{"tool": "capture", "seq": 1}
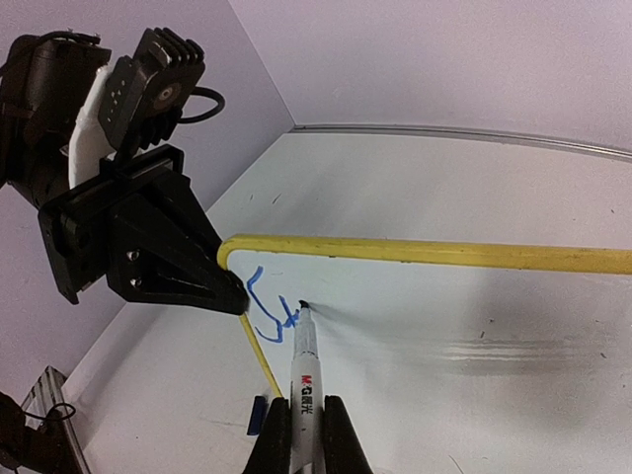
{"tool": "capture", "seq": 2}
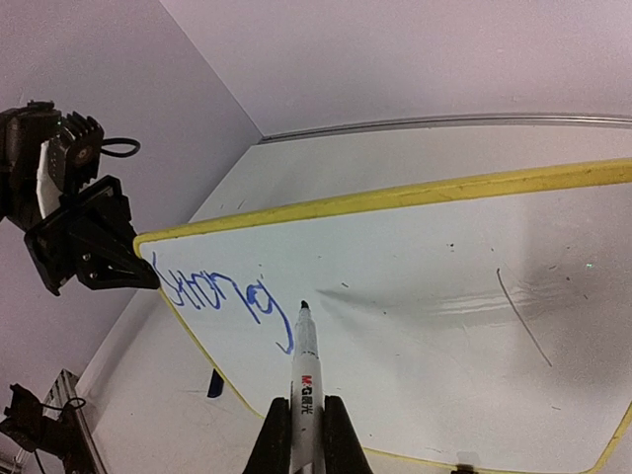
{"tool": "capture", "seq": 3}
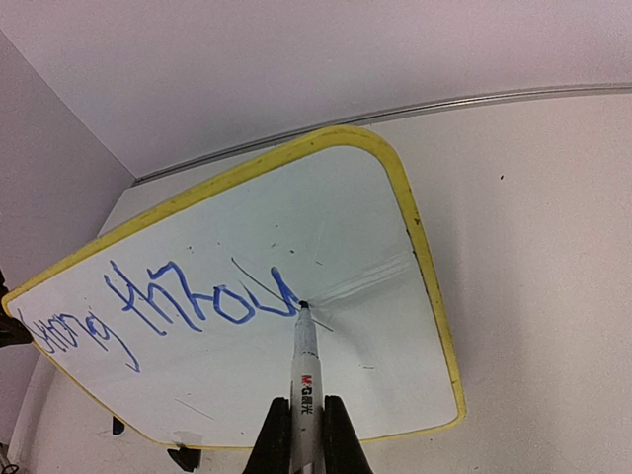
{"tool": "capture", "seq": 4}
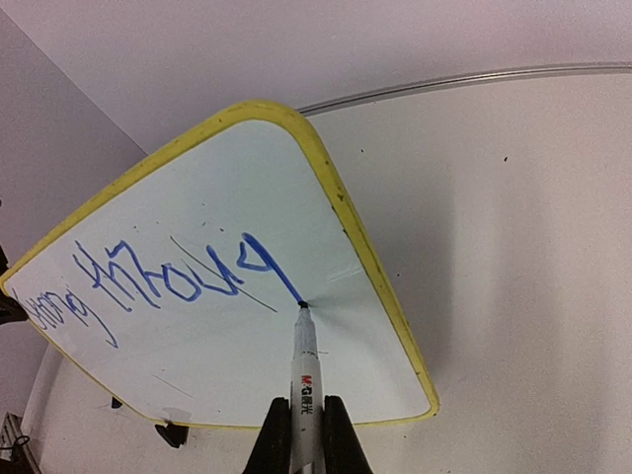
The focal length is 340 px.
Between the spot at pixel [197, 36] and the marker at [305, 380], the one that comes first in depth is the marker at [305, 380].
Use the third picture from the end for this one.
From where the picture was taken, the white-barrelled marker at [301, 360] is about 10.8 centimetres away.
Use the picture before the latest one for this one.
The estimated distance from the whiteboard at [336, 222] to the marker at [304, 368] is 5.1 centimetres.
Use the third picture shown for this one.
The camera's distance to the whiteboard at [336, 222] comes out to 12.0 centimetres.
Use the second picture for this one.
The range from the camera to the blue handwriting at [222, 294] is 19.5 centimetres.
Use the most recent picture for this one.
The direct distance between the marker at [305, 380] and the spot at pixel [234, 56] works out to 55.8 centimetres.
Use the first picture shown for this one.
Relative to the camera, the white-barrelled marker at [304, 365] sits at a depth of 10.3 centimetres.
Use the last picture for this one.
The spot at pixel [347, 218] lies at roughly 11.1 centimetres from the camera.
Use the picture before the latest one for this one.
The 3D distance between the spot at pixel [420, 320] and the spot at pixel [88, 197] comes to 81.9 centimetres.
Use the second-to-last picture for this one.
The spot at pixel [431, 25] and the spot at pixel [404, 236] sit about 40.6 centimetres from each other.
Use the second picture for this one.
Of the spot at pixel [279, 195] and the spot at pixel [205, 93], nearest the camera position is the spot at pixel [279, 195].
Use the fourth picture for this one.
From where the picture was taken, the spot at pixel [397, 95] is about 43.9 centimetres away.
